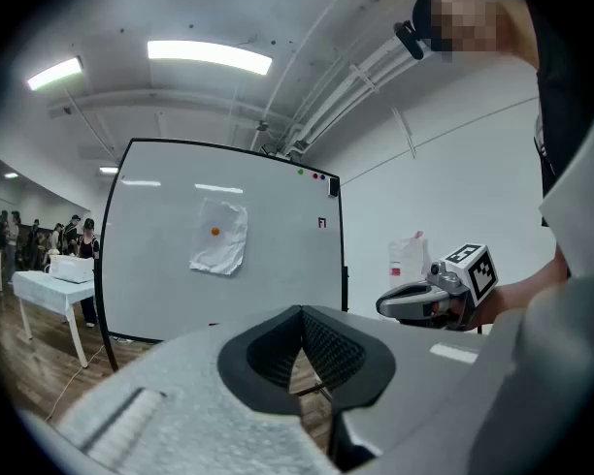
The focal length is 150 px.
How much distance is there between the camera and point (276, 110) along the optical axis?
1.850 m

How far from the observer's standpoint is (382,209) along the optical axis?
1277mm

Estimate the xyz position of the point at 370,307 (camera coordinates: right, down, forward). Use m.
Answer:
(0.721, 0.701, 1.278)

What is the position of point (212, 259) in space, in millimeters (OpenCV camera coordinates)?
(-338, 87, 535)

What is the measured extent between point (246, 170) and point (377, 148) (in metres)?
1.471

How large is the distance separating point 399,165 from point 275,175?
1.208 meters

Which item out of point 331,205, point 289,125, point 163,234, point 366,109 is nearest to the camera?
point 163,234

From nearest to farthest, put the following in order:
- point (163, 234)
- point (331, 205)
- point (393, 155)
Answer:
point (163, 234)
point (331, 205)
point (393, 155)

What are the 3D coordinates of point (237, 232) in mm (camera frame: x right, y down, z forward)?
(-251, -22, 592)

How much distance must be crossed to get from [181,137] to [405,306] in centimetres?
365.9

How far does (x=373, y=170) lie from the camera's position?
138.7 centimetres

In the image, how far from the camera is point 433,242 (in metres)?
0.855

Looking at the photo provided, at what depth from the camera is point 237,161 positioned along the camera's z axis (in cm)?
63.5

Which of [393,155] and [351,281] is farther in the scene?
[351,281]

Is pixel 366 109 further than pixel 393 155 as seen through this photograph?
Yes

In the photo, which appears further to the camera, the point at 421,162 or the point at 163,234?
the point at 421,162

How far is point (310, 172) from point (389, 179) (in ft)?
3.072

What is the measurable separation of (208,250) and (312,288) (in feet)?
1.693

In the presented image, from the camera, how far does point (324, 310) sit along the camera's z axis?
10.0 centimetres

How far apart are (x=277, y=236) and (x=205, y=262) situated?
0.329 m

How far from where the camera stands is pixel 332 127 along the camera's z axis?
1.988 meters

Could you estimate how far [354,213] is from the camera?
1.588 m

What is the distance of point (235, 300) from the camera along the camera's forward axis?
22.36 inches
